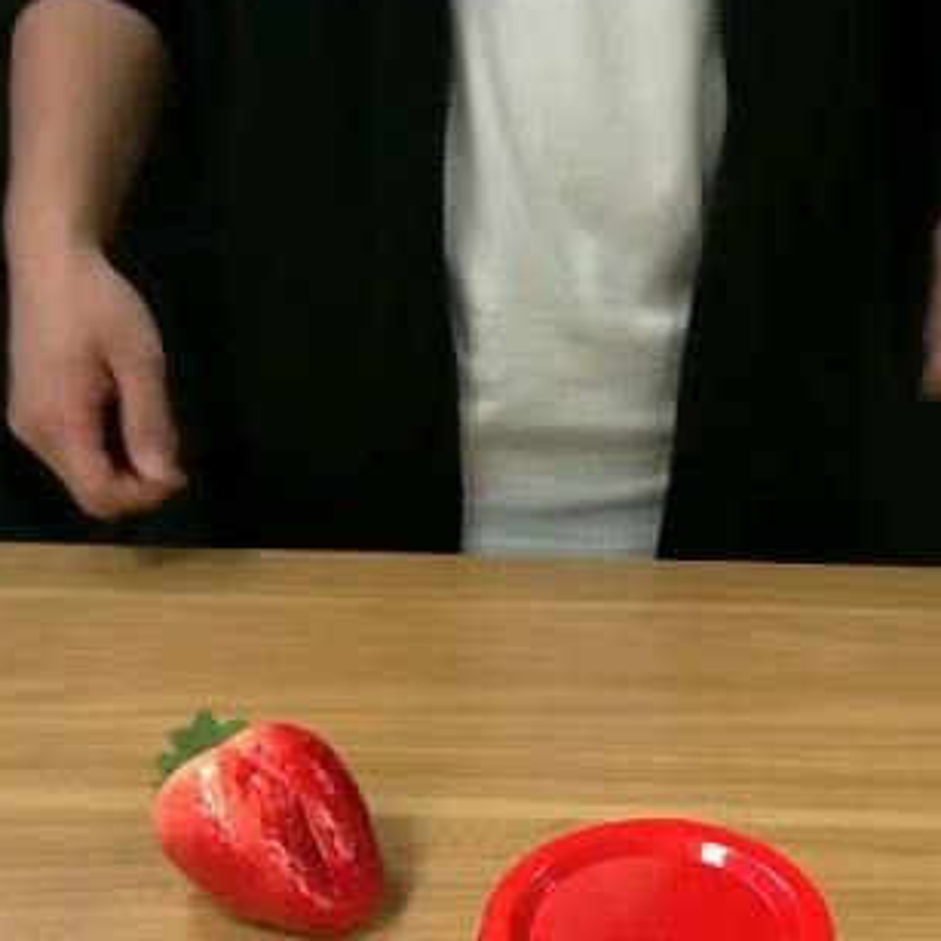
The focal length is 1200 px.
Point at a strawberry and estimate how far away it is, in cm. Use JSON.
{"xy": [262, 810], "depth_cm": 36.2}
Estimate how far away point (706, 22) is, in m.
0.573
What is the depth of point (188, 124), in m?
0.632
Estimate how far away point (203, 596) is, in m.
0.588
